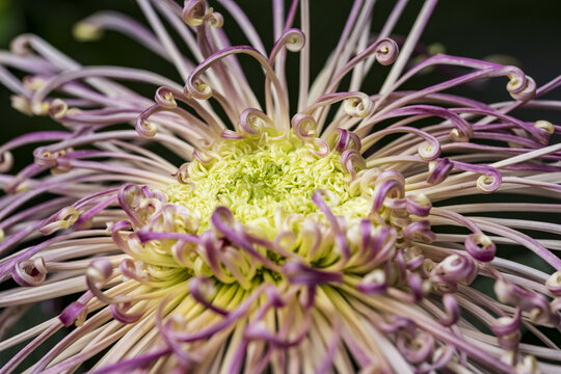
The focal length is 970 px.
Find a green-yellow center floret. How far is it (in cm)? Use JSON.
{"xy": [266, 183], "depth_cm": 18.6}
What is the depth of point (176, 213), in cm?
17.6
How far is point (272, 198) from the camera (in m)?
0.183
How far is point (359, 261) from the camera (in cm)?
16.6
